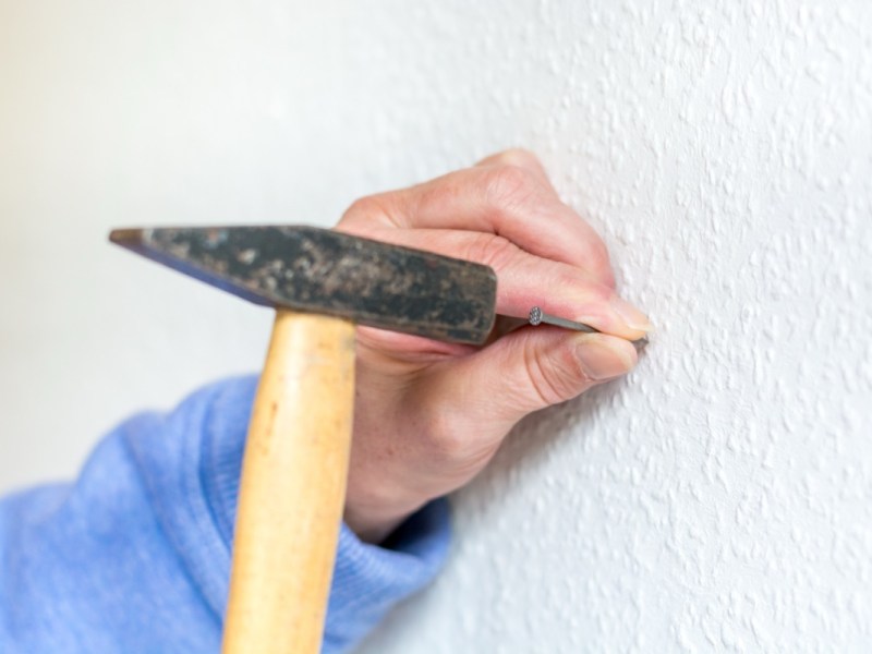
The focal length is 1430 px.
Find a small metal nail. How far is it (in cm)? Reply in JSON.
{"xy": [570, 325], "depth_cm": 38.6}
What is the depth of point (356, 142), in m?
0.548
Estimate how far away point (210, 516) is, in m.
0.498
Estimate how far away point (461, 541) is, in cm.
50.1
